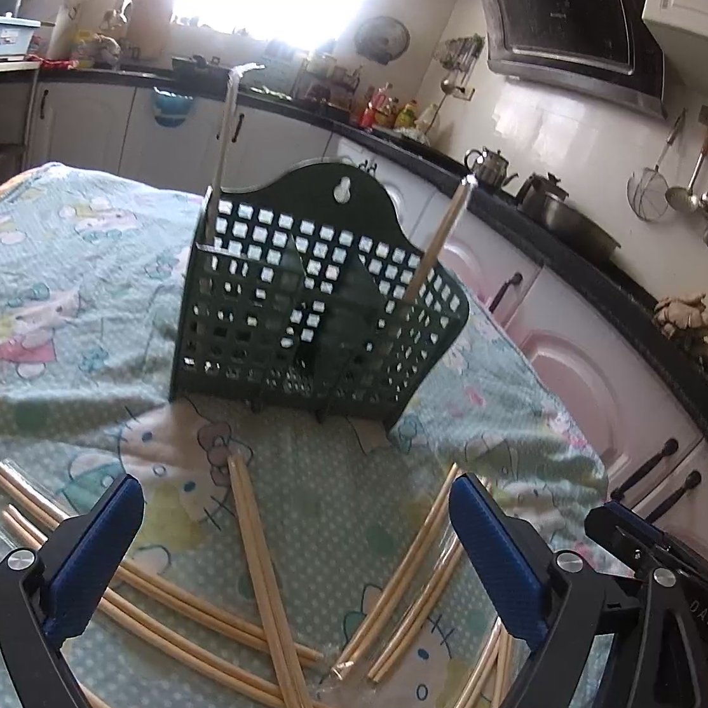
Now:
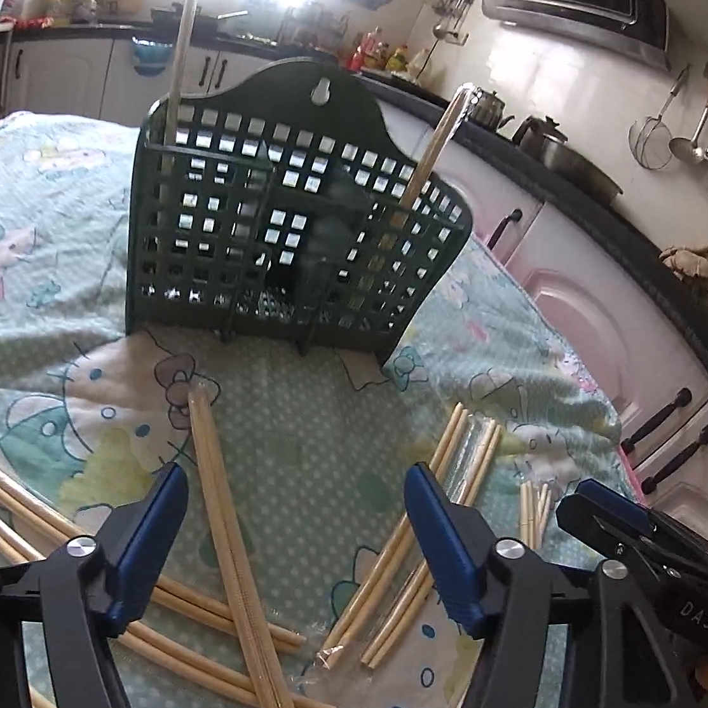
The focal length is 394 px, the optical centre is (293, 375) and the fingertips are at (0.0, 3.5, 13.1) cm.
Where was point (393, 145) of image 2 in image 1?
[403, 236]
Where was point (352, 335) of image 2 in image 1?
[363, 407]
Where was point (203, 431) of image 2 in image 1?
[241, 488]
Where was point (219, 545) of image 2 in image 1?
[256, 581]
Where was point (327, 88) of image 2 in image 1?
[348, 187]
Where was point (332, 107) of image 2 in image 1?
[351, 204]
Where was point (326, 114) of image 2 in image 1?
[346, 210]
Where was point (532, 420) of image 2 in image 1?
[522, 477]
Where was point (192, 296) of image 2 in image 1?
[230, 373]
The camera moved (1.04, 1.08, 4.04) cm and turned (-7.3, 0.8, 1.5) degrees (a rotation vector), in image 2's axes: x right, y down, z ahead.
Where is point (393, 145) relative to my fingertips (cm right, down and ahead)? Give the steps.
Match in image 1: (403, 236)
Lens distortion: too large to triangulate
Depth ~ 21.9 cm
Right of the camera ~ 6.5 cm
Down from the camera ~ -15.0 cm
From the fingertips = (right, down, depth) - fingertips = (6.5, -15.0, 21.9) - (0.0, 3.5, 13.1) = (6.5, -18.5, 8.8) cm
Would the fingertips close on that exact spot? no
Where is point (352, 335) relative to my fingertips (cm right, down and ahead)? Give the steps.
Match in image 1: (363, 407)
Lens distortion: small
Without the rotation = (363, 407) rotated by (7.3, -0.8, -1.5) degrees = (357, 355)
Disparity in y = 355 - 335 = 20 px
Pixels from centre = 355 - 375 = -20 px
Depth = (focal length * move down - pixels from centre * move ahead) / disparity = (394 * 1.08 - (-20) * 4.04) / 20 = (425.52 - (-80.8)) / 20 = 506.32 / 20 = 25.3 cm
Right of the camera = (x - centre x) * depth / focal length = (352 - 293) * 25.3 / 394 = 3.8 cm
Down from the camera = (y - centre y) * depth / focal length = (335 - 375) * 25.3 / 394 = -2.6 cm
From the fingertips = (right, down, depth) - fingertips = (3.8, -2.6, 25.3) - (0.0, 3.5, 13.1) = (3.8, -6.1, 12.2) cm
Would the fingertips close on that exact spot? no
